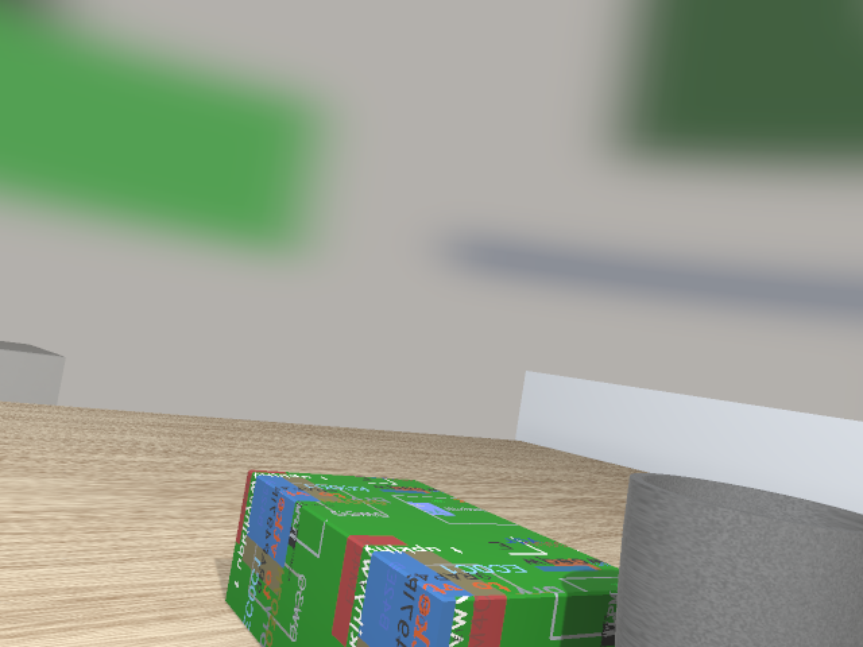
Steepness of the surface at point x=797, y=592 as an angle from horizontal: 88 deg
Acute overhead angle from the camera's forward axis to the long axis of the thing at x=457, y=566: 32 deg
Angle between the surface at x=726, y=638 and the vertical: 4 deg
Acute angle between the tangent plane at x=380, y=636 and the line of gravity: 0 deg
